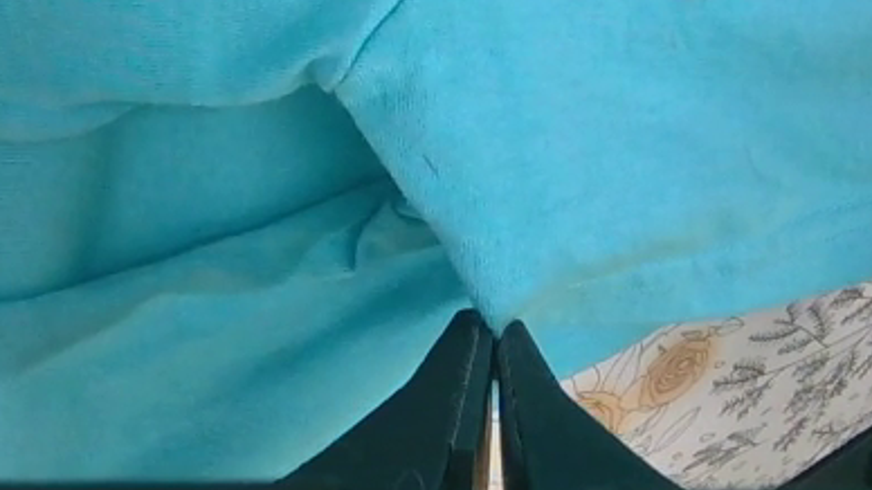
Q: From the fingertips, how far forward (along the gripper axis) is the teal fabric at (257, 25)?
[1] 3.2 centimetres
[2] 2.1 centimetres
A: [2] 2.1 centimetres
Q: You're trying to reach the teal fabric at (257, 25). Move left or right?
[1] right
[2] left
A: [2] left
